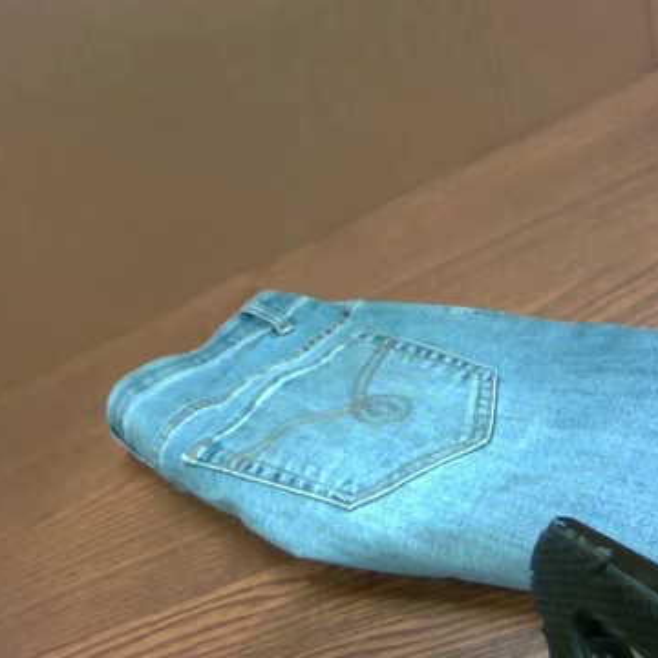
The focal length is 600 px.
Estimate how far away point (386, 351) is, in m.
0.348
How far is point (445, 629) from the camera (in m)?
0.237
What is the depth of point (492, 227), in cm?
46.1
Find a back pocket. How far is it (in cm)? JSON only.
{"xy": [371, 413], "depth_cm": 30.3}
